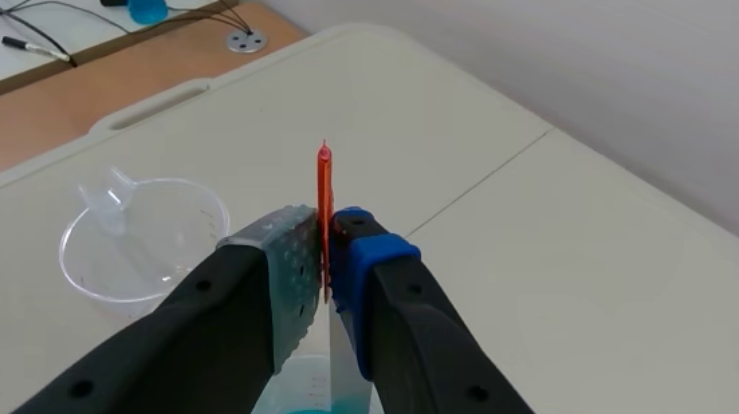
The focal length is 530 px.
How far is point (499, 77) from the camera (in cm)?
71.5
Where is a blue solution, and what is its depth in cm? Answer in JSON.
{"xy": [148, 10], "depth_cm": 96.9}
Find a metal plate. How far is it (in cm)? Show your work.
Pixel: (240, 43)
Opposite edges: (227, 40), (266, 40)
Size in pixels = 266 - 227 = 39 px
Physical size ≈ 7.1 cm
Depth = focal length × physical size / size in pixels = 530 × 7.1 / 39 = 96.5 cm
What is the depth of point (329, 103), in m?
0.52
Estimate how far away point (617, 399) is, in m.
0.35
